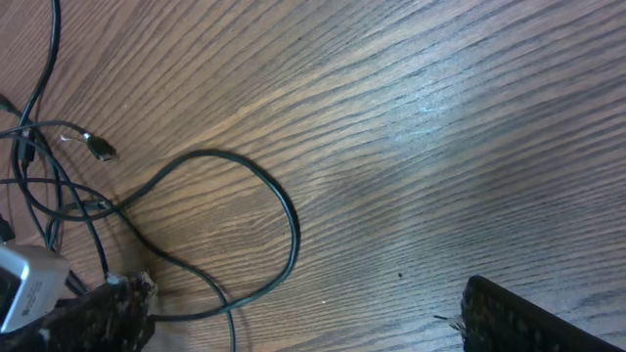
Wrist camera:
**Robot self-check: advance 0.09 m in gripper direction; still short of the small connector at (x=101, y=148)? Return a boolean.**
True

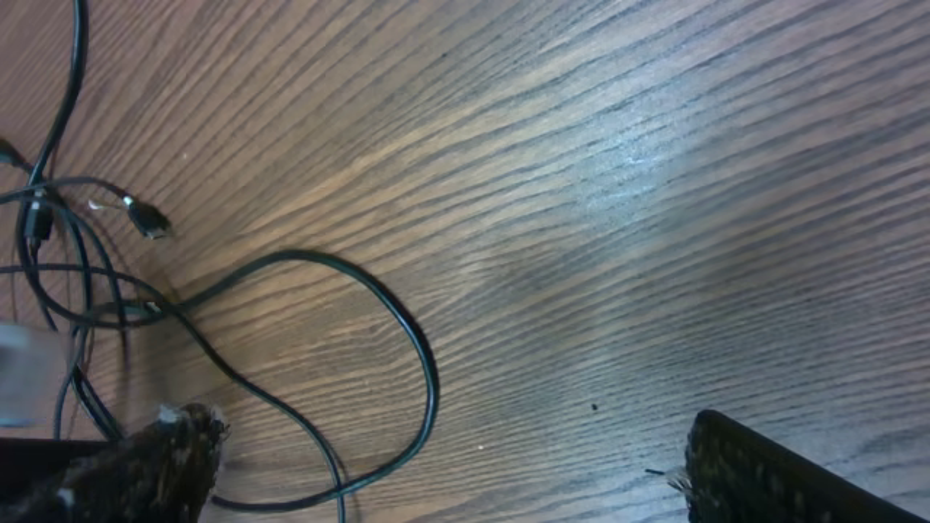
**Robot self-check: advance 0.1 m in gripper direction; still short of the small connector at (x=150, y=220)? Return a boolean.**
True

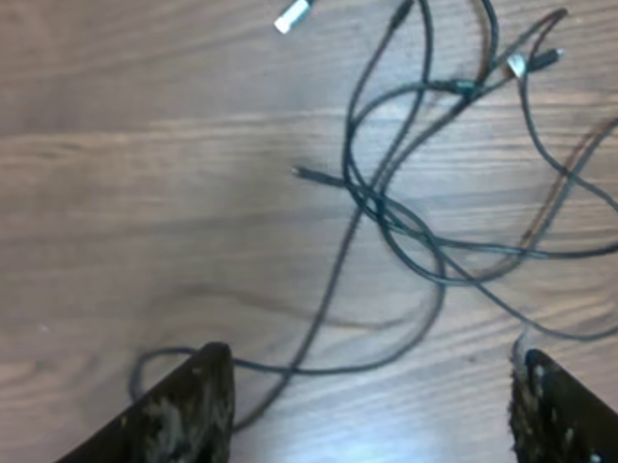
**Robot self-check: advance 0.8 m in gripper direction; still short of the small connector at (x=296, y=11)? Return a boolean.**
False

